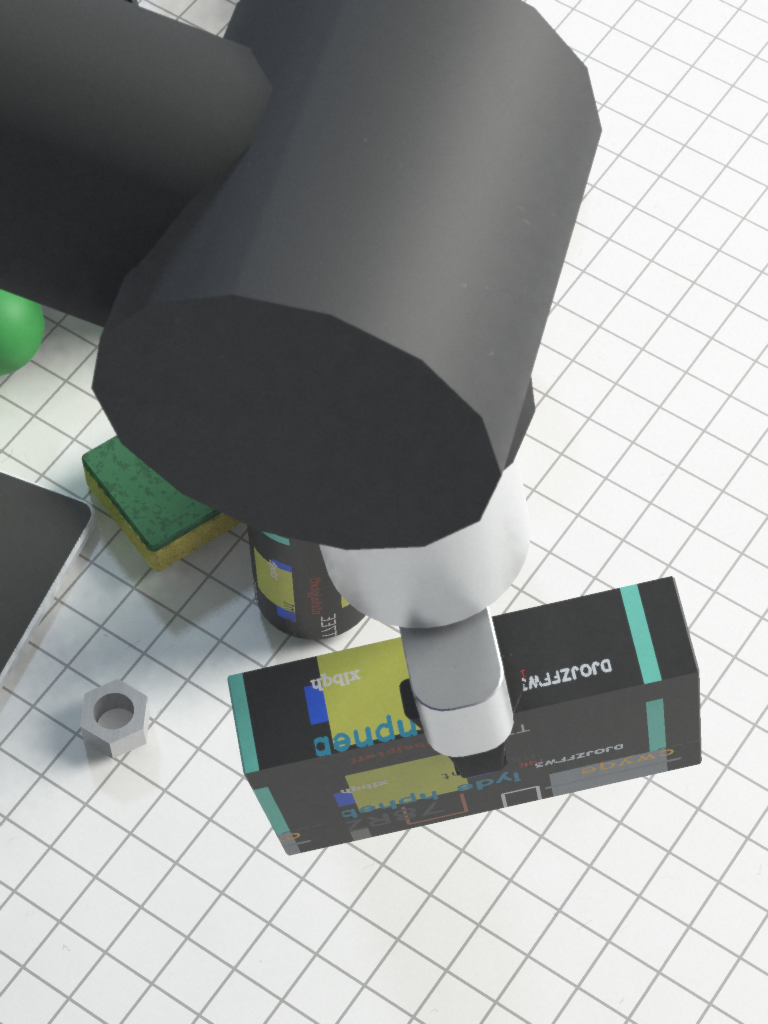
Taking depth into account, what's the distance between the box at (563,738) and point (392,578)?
About 15 centimetres
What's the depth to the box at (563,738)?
About 86 centimetres
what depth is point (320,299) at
About 58 centimetres
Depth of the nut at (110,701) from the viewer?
About 125 centimetres
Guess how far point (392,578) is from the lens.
About 73 centimetres
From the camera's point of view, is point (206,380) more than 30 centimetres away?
Yes
